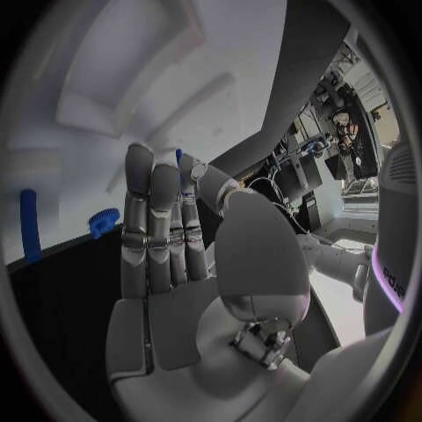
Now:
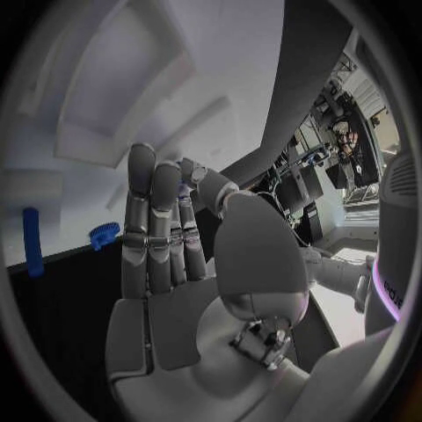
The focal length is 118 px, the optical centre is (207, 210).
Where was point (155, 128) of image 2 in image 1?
[159, 101]
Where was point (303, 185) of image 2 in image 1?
[303, 174]
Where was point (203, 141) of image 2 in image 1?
[206, 118]
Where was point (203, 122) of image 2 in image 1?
[207, 98]
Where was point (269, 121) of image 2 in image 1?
[271, 104]
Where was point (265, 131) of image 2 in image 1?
[267, 114]
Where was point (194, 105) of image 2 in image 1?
[200, 79]
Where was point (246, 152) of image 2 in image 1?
[247, 135]
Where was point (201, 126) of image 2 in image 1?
[205, 102]
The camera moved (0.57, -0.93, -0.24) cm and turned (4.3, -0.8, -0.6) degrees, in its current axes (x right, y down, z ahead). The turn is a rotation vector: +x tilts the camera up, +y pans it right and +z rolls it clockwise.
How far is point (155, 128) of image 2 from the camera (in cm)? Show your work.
Same point in image 1: (159, 101)
Lens distortion: too large to triangulate
Depth by eye ~ 7.4 cm
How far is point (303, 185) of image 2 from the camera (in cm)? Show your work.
Same point in image 1: (303, 174)
Lens distortion: too large to triangulate
Depth by eye ~ 96.0 cm
